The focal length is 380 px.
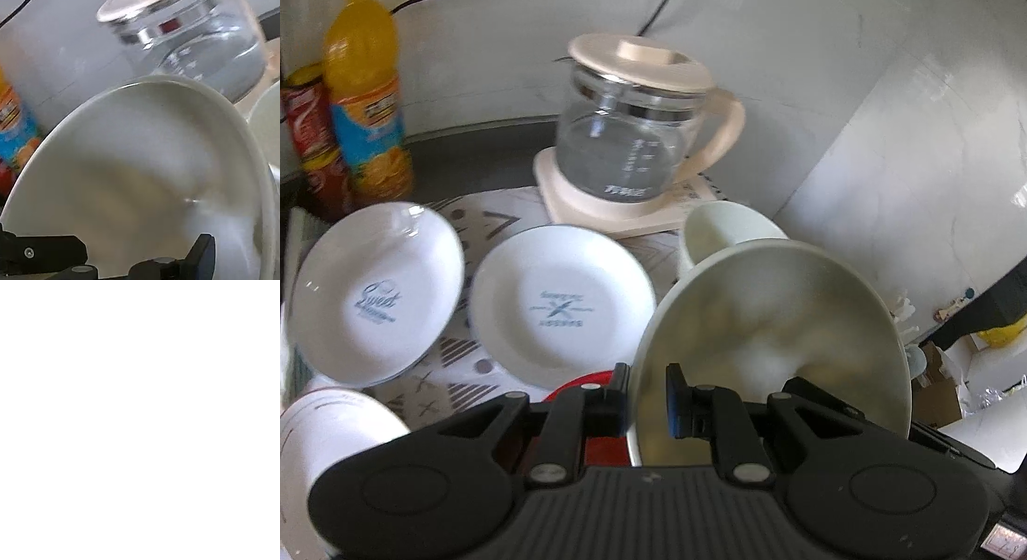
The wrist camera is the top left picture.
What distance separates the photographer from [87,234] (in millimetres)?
189

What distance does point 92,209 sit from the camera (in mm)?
189

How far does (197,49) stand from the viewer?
36.4 centimetres

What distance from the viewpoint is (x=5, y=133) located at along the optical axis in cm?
51.2

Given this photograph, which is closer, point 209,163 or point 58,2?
point 209,163

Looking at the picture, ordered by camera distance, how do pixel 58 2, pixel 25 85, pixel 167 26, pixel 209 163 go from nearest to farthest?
pixel 209 163 → pixel 167 26 → pixel 58 2 → pixel 25 85

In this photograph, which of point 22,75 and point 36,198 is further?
point 22,75

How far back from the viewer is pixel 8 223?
7.06 inches

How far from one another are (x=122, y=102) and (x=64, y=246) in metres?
0.07

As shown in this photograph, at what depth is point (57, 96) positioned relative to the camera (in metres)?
0.59

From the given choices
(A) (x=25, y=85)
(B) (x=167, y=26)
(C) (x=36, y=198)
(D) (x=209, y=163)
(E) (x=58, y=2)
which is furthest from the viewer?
(A) (x=25, y=85)

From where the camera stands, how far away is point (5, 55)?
21.52 inches

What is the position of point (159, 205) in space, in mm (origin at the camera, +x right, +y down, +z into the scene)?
(9, 32, 183)

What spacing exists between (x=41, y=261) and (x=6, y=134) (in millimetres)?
388

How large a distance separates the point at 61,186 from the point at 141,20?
0.22 metres

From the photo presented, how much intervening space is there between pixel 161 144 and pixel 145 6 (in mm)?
217

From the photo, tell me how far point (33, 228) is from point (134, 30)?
9.65 inches

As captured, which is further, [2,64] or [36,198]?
[2,64]

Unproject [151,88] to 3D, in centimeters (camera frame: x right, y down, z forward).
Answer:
(0.5, -2.1, 15.7)

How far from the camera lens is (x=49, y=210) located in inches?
7.36

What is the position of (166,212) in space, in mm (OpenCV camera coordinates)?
(12, 35, 182)

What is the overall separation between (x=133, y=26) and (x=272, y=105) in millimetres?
159

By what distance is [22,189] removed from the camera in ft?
0.60
